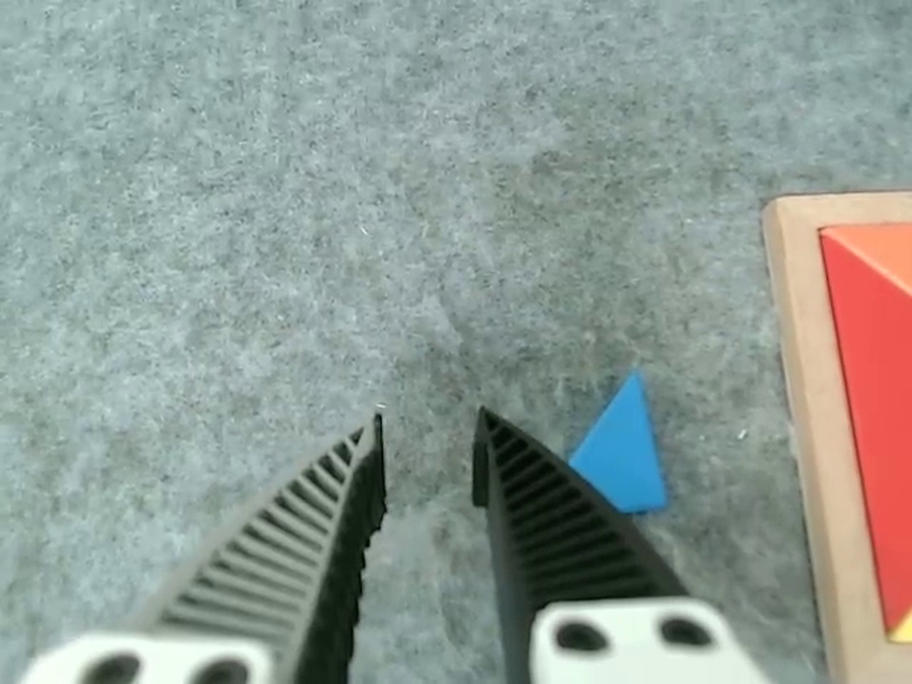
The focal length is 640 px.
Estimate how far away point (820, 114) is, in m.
0.196
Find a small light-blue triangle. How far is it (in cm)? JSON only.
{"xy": [620, 449], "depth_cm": 16.2}
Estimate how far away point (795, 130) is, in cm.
19.5
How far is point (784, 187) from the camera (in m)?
0.189
